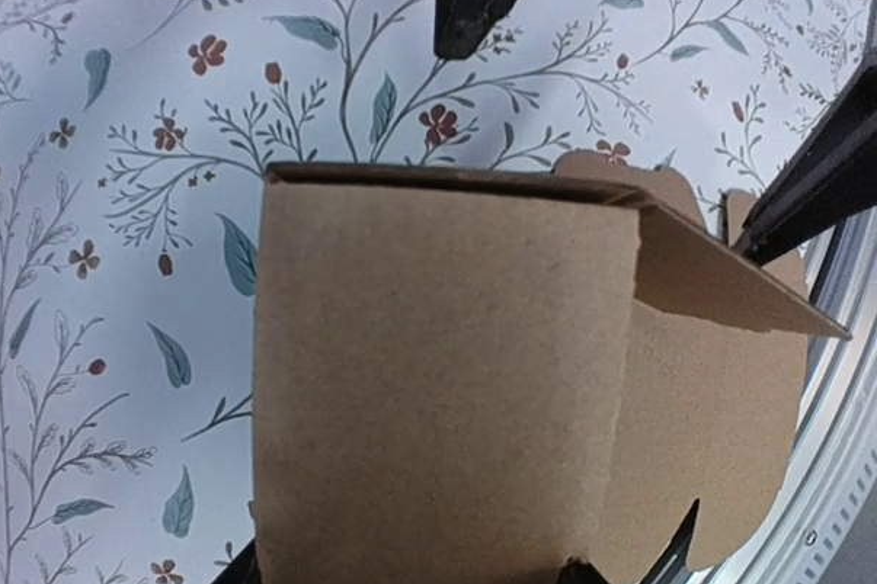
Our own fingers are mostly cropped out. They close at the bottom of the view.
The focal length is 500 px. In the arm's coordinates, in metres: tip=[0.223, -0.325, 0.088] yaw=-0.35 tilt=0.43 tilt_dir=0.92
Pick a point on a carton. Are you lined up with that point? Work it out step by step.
Carton: pixel (458, 369)
Where the gripper would land: (409, 566)
Error right in the picture ≈ 0.005 m
Error up in the picture ≈ 0.045 m
Picture right, in the arm's axes = (cos(yaw), sin(yaw)) = (cos(-0.35), sin(-0.35)) = (0.939, -0.343)
Picture up, in the arm's axes = (-sin(yaw), cos(yaw)) = (0.343, 0.939)
Move = error right * picture right + error up * picture up = 0.005 * (0.939, -0.343) + 0.045 * (0.343, 0.939) = (0.020, 0.041) m
New position = tip + move = (0.223, -0.325) + (0.020, 0.041) = (0.243, -0.284) m
Length of the move = sqrt(0.020^2 + 0.041^2) = 0.046 m
Lined up (within 0.02 m)? 0.046 >= 0.02, so no
